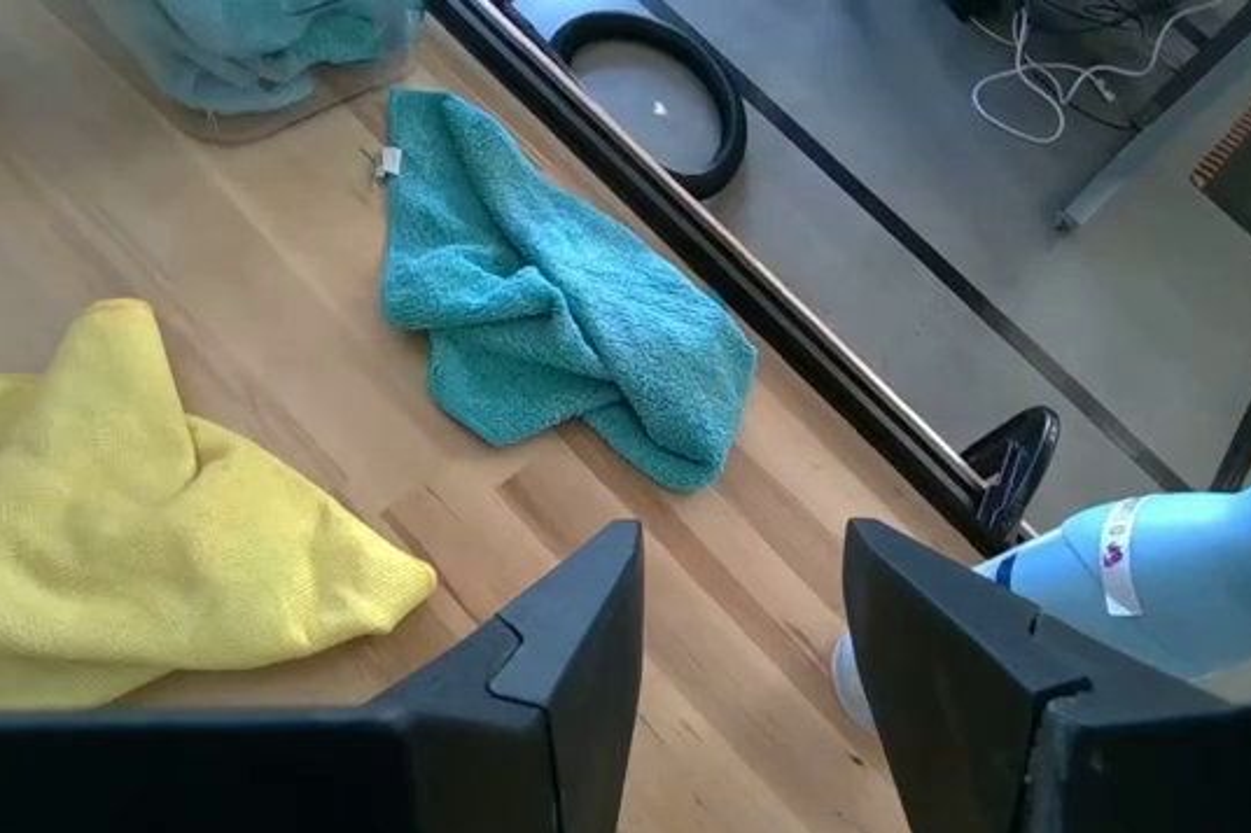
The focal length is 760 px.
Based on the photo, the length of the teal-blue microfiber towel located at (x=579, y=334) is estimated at twenty-three centimetres.
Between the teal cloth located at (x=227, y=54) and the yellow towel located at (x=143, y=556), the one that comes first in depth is the yellow towel.
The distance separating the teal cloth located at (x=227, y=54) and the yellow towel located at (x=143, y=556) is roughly twenty-four centimetres.
